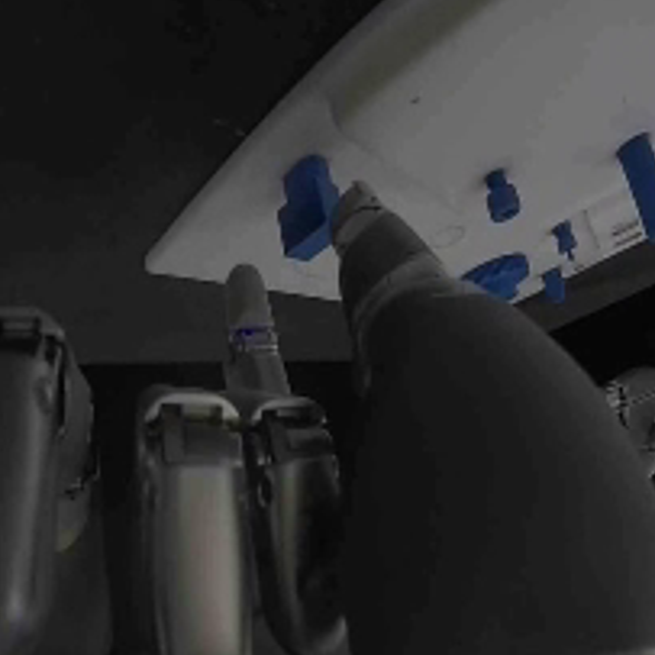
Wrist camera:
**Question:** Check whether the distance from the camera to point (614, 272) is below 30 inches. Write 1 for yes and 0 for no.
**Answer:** 1

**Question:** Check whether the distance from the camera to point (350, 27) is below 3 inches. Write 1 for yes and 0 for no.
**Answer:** 0

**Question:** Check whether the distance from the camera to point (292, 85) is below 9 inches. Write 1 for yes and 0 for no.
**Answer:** 1

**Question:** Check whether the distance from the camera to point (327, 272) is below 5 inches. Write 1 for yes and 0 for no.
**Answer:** 0

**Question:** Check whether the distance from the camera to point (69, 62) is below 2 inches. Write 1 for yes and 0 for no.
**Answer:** 0

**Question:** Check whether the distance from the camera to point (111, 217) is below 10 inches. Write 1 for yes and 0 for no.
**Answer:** 1

